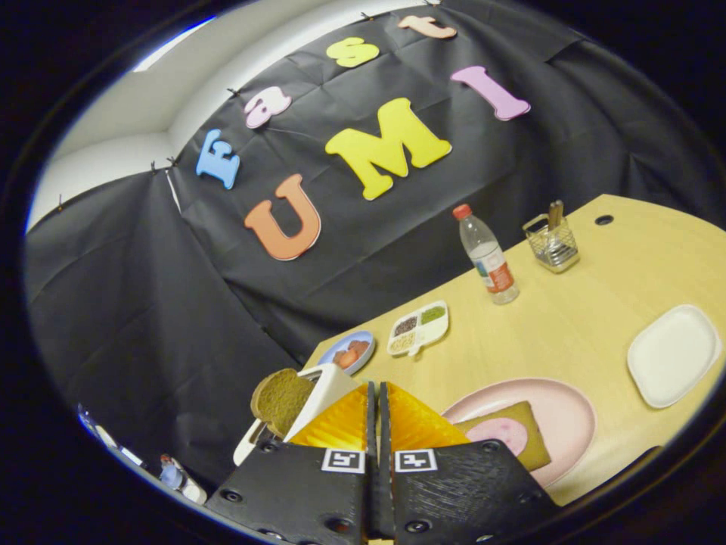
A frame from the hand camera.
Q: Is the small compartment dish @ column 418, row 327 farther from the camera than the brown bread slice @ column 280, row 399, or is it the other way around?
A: The small compartment dish.
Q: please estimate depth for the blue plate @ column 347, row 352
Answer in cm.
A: Somewhere near 64.5 cm.
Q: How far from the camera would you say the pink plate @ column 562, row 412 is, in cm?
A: 14.7 cm.
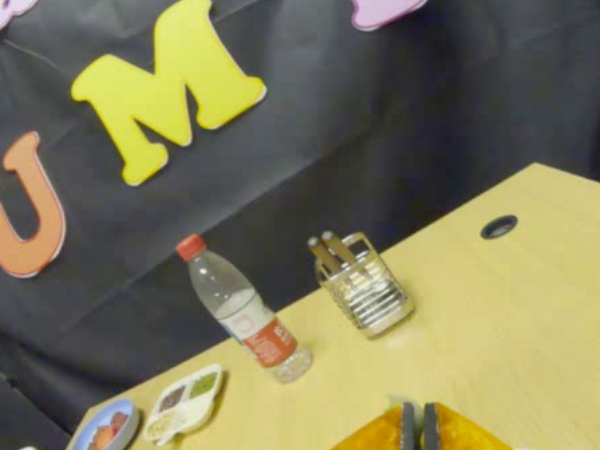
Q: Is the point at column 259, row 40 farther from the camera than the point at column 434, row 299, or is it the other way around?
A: The point at column 259, row 40.
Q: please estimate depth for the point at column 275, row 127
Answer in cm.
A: Somewhere near 83.7 cm.
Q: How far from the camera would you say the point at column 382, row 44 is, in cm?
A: 77.7 cm.
